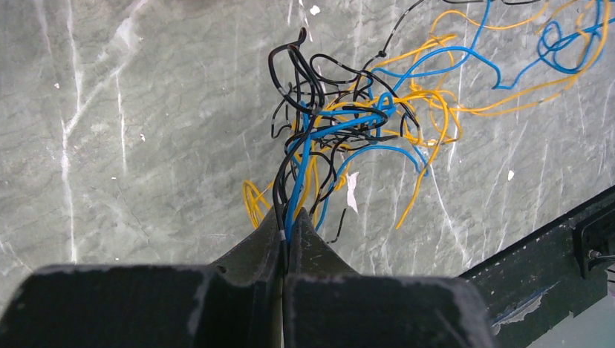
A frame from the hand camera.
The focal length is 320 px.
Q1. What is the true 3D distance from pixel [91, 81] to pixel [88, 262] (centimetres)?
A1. Approximately 10.6 cm.

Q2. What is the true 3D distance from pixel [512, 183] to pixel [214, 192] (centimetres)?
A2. Approximately 28.6 cm.

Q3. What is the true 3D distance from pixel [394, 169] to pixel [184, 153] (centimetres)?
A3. Approximately 16.1 cm.

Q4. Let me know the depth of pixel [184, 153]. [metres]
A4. Approximately 0.203 m.

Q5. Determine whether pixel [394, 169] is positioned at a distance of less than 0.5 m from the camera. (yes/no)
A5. Yes.

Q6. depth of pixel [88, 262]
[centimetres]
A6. Approximately 19.0 cm.

